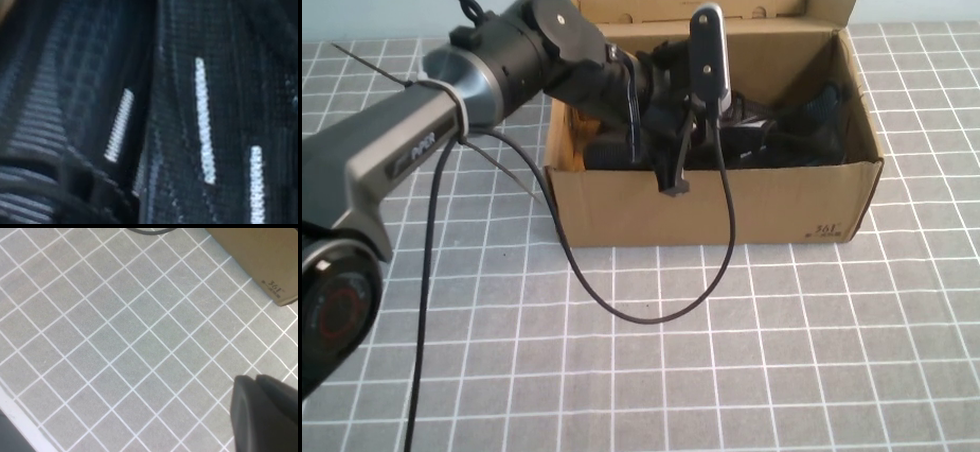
Q1. How far is the surface at (39, 168) from where the picture was taken?
A1. around 19 cm

Q2. How far is the surface at (102, 207) from where the picture was taken?
A2. around 19 cm

Q3. How far is the surface at (46, 206) from where the picture was taken?
A3. around 18 cm

Q4. How far is the surface at (122, 64) from where the picture was taken?
A4. around 22 cm

Q5. How far is the surface at (107, 159) from where the picture was taken?
A5. around 20 cm

Q6. How far is the surface at (93, 171) from where the picture was taken?
A6. around 19 cm

Q7. Depth to the surface at (24, 15), please.
A7. around 24 cm

